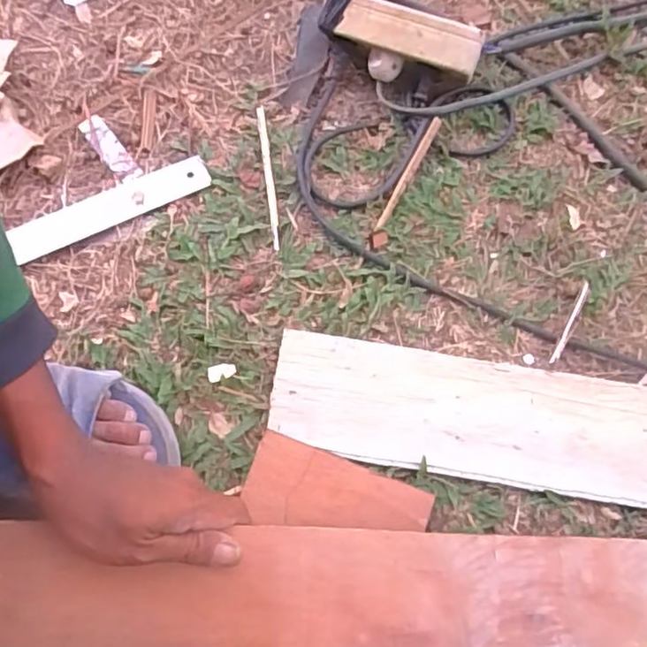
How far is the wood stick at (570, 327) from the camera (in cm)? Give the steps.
Edges: (589, 284), (552, 365)
Real size ≈ 7.9 cm
Apparent size = √((589 − 552)² + (365 − 284)²) = 89 px
Focal length ≈ 600 px
Depth = focal length × real size / apparent size = 600 × 7.9 / 89 = 53.3 cm
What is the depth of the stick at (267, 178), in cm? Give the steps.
Edges: (260, 105), (278, 251)
Real size ≈ 14.2 cm
Apparent size = √((278 − 260)² + (251 − 105)²) = 147 px
Depth = focal length × real size / apparent size = 600 × 14.2 / 147 = 58.0 cm
